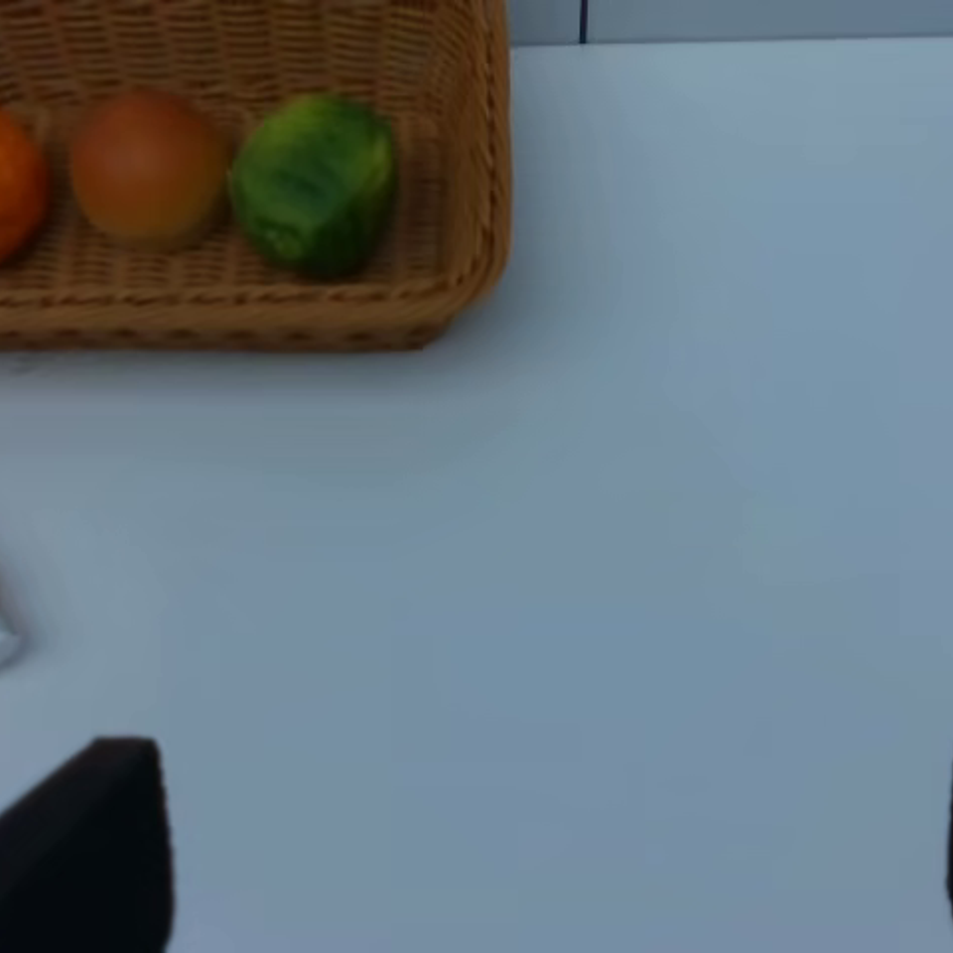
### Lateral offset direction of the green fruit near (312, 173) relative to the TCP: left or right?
left

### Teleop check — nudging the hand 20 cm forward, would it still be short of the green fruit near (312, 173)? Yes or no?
Yes.

